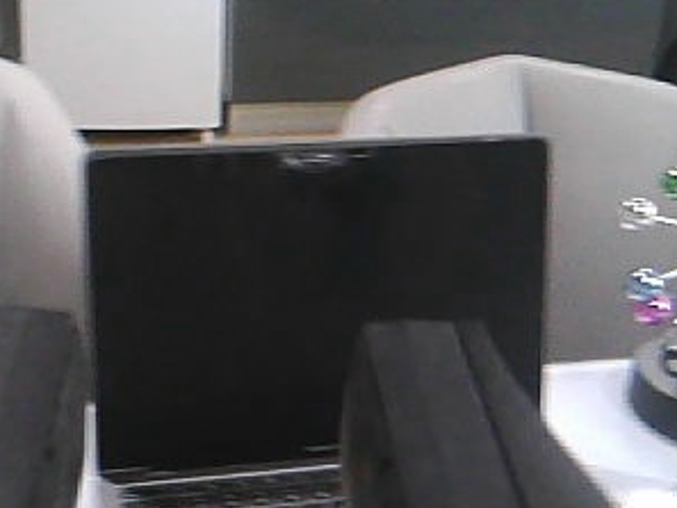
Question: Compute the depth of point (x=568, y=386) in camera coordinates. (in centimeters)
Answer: About 85.6 centimeters

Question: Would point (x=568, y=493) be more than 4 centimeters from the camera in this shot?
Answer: Yes

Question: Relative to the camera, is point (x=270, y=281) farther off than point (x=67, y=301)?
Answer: No

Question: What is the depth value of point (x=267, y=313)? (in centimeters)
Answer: About 69.5 centimeters

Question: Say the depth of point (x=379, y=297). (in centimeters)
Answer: About 71.4 centimeters

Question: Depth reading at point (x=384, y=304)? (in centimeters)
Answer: About 71.5 centimeters

